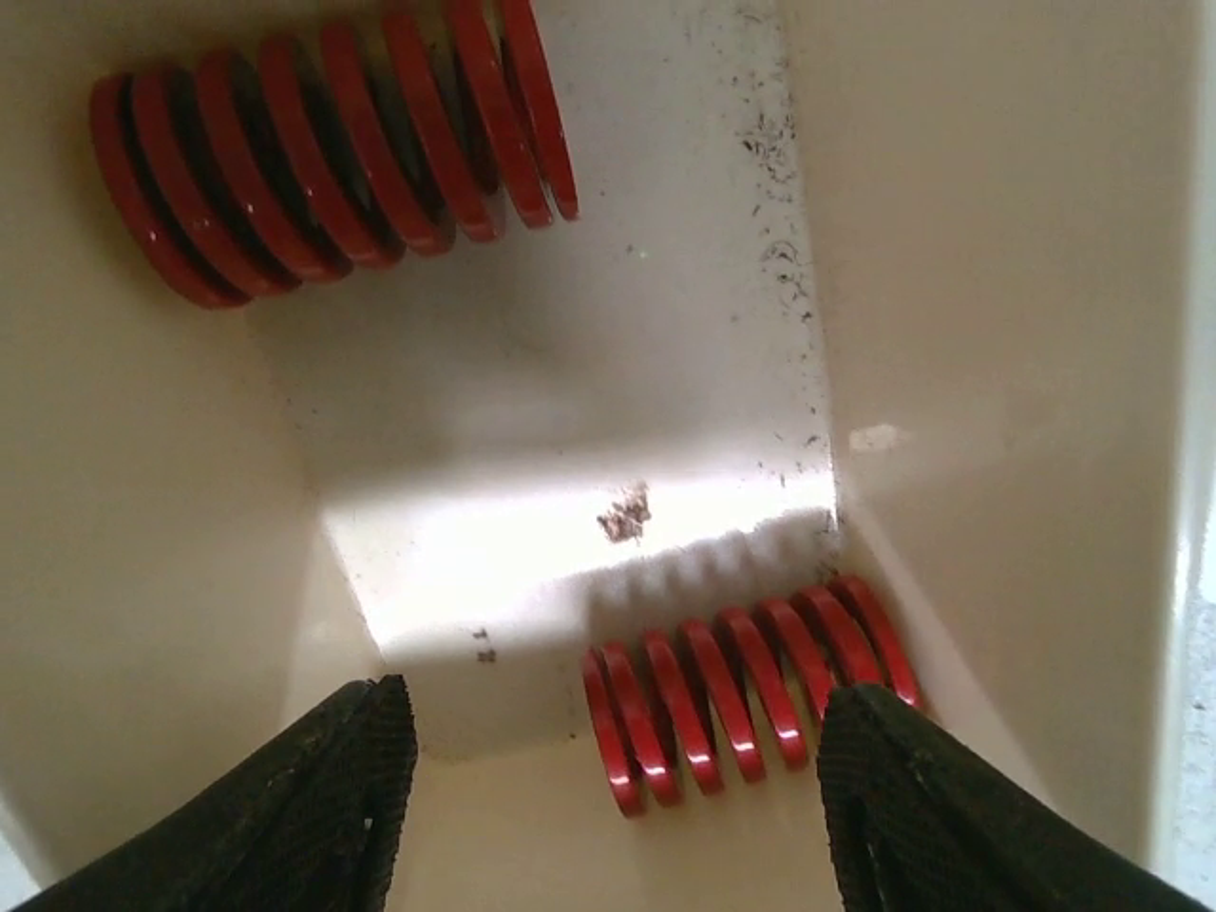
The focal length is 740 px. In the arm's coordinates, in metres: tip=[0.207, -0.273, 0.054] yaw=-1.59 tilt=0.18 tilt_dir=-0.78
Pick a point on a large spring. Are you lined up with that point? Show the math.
Large spring: pixel (333, 143)
Where the gripper would land: (596, 566)
Offset right in the image ~ -0.036 m
Offset up in the image ~ 0.072 m
Image right, in the arm's axes = (cos(yaw), sin(yaw)) = (cos(-1.59), sin(-1.59)) = (-0.019, -1.000)
Image up, in the arm's axes = (-sin(yaw), cos(yaw)) = (1.000, -0.019)
Move = offset right * image right + offset up * image up = -0.036 * (-0.019, -1.000) + 0.072 * (1.000, -0.019) = (0.073, 0.035) m
Target = tip + move = (0.207, -0.273) + (0.073, 0.035) = (0.280, -0.238) m
Distance to move = sqrt(0.073**2 + 0.035**2) = 0.081 m
Lined up (within 0.02 m)? 0.081 >= 0.02, so no
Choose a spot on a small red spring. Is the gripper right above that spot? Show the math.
Small red spring: pixel (741, 694)
Where the gripper would land: (596, 566)
Offset right in the image ~ 0.022 m
Offset up in the image ~ -0.013 m
Image right, in the arm's axes = (cos(yaw), sin(yaw)) = (cos(-1.59), sin(-1.59)) = (-0.019, -1.000)
Image up, in the arm's axes = (-sin(yaw), cos(yaw)) = (1.000, -0.019)
Move = offset right * image right + offset up * image up = 0.022 * (-0.019, -1.000) + (-0.013) * (1.000, -0.019) = (-0.013, -0.022) m
Target = tip + move = (0.207, -0.273) + (-0.013, -0.022) = (0.194, -0.295) m
Distance to move = sqrt((-0.013)**2 + (-0.022)**2) = 0.026 m
Lined up (within 0.02 m)? 0.026 >= 0.02, so no
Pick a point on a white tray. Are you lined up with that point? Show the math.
White tray: pixel (990, 285)
Where the gripper would land: (596, 566)
Offset right in the image ~ 0.039 m
Offset up in the image ~ 0.055 m
Image right, in the arm's axes = (cos(yaw), sin(yaw)) = (cos(-1.59), sin(-1.59)) = (-0.019, -1.000)
Image up, in the arm's axes = (-sin(yaw), cos(yaw)) = (1.000, -0.019)
Move = offset right * image right + offset up * image up = 0.039 * (-0.019, -1.000) + 0.055 * (1.000, -0.019) = (0.054, -0.040) m
Target = tip + move = (0.207, -0.273) + (0.054, -0.040) = (0.261, -0.313) m
Distance to move = sqrt(0.054**2 + (-0.040)**2) = 0.067 m
Lined up (within 0.02 m)? 0.067 >= 0.02, so no
